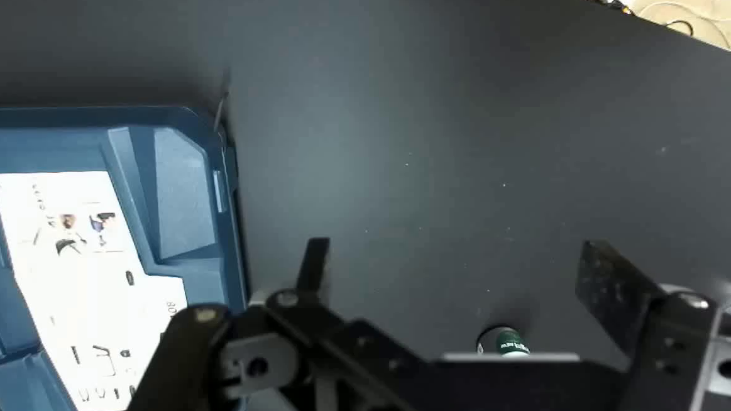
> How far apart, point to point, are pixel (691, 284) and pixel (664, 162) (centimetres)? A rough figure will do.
21
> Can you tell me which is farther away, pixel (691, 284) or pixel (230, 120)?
pixel (691, 284)
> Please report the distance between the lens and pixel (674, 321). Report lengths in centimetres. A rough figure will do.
10
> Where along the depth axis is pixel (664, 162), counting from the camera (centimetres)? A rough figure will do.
55
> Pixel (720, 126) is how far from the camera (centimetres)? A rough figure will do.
54
